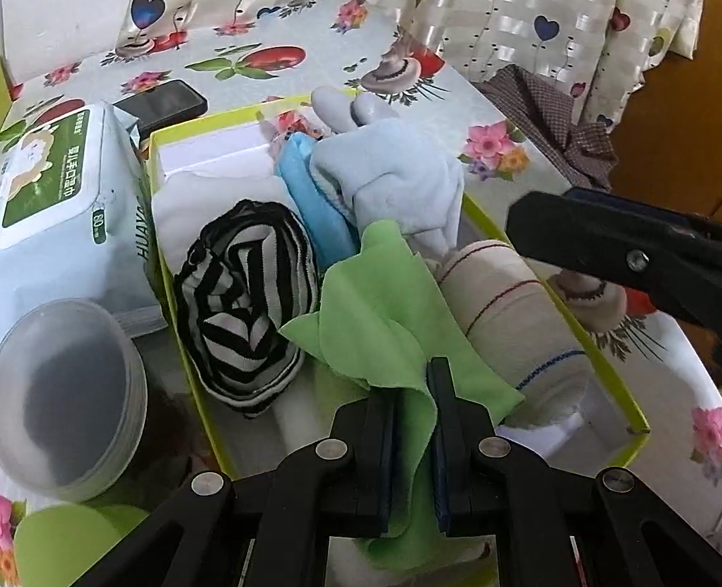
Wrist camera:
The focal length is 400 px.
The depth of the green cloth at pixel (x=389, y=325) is 12 cm.
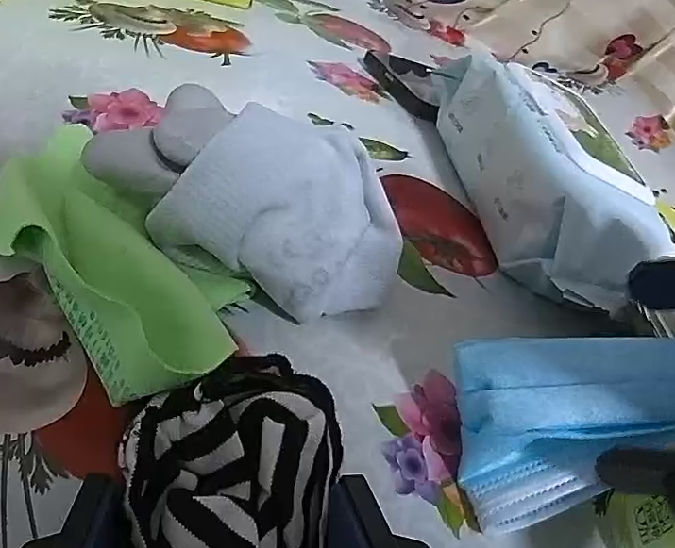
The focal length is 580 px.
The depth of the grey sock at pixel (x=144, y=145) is 16 cm.
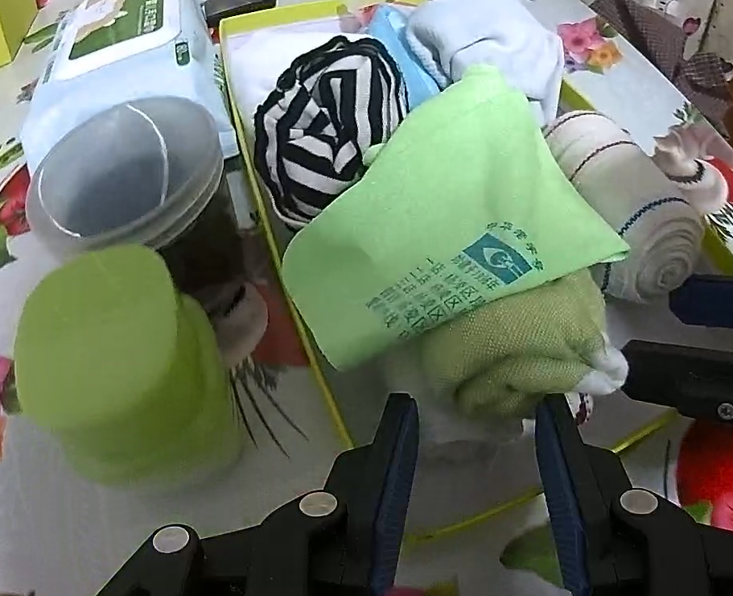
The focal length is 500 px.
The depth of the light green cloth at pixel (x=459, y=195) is 13 cm.
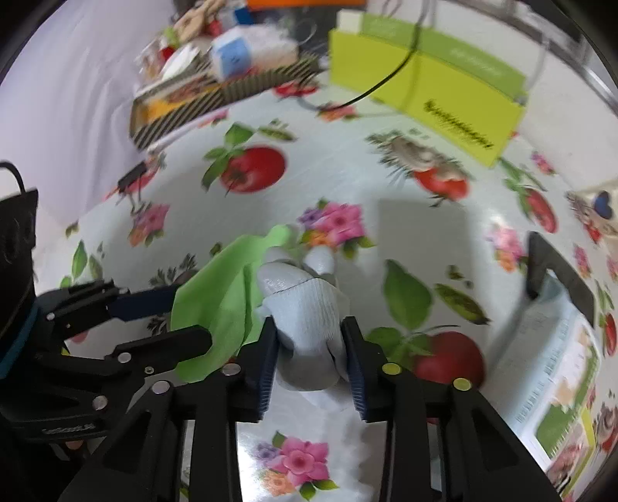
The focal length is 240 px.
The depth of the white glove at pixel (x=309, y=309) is 11 cm.
